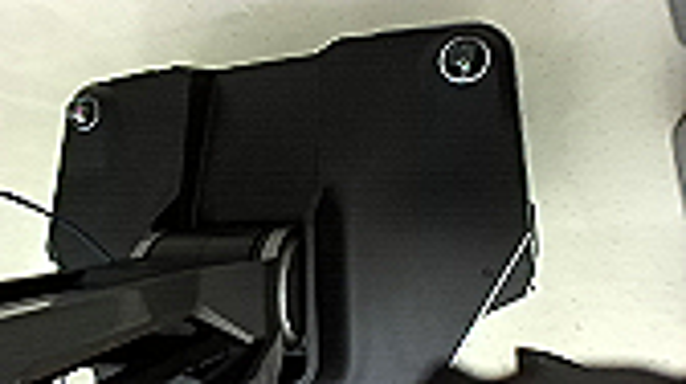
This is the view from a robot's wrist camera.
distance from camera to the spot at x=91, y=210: 0.516 m.
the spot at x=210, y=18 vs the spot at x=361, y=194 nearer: The spot at x=361, y=194.
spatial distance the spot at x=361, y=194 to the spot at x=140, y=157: 0.318 m.
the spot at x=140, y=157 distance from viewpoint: 0.509 m.
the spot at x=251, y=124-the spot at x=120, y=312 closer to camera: The spot at x=120, y=312.
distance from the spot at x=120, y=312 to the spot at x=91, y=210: 0.388 m.
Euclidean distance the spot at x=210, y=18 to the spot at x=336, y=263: 0.691 m.
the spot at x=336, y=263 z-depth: 0.398 m.
